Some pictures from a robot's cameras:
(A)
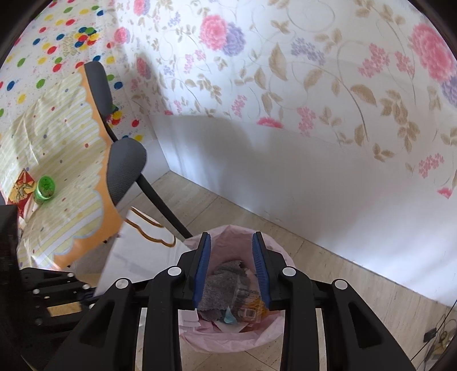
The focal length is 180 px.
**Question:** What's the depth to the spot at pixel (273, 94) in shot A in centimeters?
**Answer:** Maybe 34.8 centimetres.

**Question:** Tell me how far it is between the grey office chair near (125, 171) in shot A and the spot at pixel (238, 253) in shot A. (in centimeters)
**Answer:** About 32.6 centimetres apart.

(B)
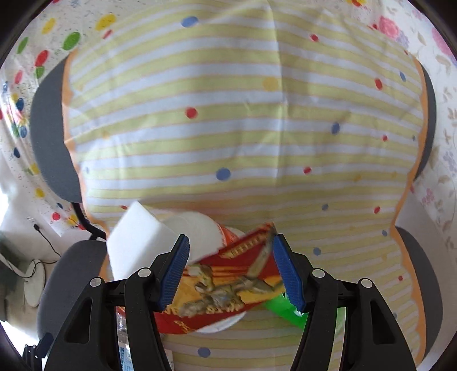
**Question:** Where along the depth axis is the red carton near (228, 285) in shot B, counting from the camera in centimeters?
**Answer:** 12.4 centimetres from the camera.

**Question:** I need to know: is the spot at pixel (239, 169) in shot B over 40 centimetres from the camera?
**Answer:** no

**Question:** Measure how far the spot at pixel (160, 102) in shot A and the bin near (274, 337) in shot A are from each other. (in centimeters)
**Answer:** Somewhere around 89.8 centimetres.

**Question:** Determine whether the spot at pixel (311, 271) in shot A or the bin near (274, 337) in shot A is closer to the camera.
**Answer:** It looks like the bin near (274, 337) in shot A is nearer.

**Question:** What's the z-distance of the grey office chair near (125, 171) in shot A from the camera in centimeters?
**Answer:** Its depth is about 28.5 centimetres.

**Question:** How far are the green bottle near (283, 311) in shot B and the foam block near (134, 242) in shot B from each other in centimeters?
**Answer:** The distance is about 16.1 centimetres.

